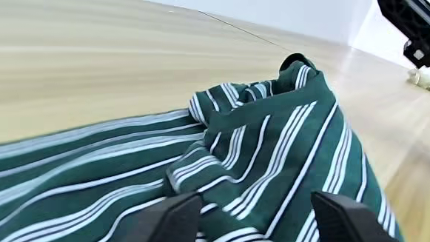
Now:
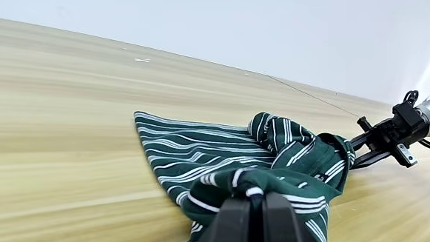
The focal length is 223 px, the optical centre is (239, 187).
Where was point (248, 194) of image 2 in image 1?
moved
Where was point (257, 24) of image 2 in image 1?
out of view
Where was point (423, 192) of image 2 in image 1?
out of view
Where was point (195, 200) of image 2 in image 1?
moved
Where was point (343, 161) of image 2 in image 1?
moved
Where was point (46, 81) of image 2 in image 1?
out of view
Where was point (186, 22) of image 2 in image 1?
out of view
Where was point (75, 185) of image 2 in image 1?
out of view
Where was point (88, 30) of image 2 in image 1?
out of view
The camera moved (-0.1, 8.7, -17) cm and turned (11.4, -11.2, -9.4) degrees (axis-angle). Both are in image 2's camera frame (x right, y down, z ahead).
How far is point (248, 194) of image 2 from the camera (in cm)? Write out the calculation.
Same point in image 1: it moved, so can't triangulate
Depth ≈ 8.8 cm
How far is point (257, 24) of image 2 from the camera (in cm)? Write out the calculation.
Same point in image 1: out of view, so can't triangulate
Depth ≈ 71.6 cm
